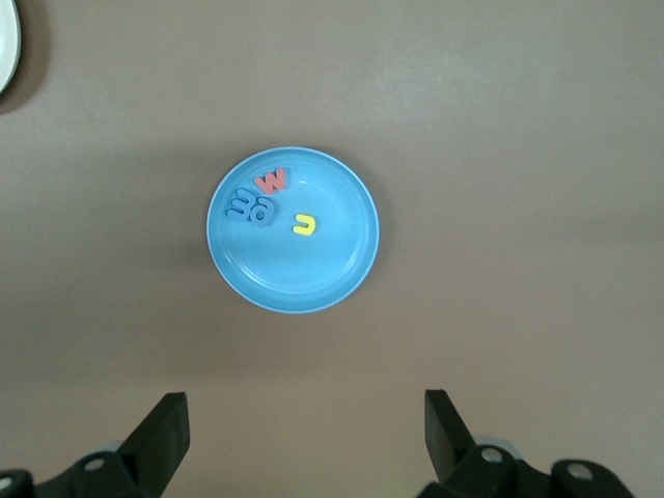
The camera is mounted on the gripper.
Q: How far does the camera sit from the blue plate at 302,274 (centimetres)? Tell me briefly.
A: From the lens, the blue plate at 302,274 is about 49.6cm away.
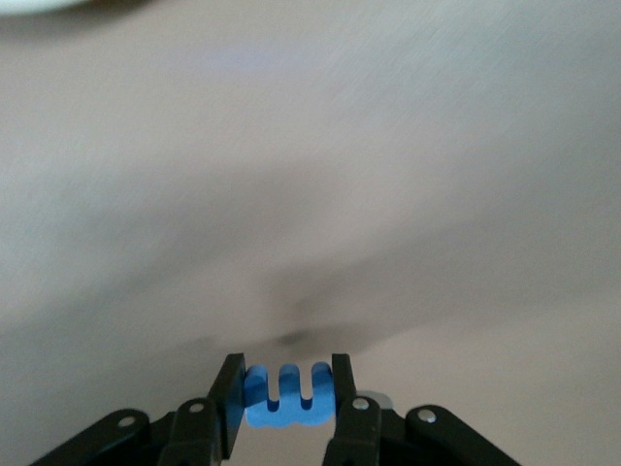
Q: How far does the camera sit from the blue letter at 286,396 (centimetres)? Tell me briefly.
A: From the lens, the blue letter at 286,396 is about 15.1cm away.
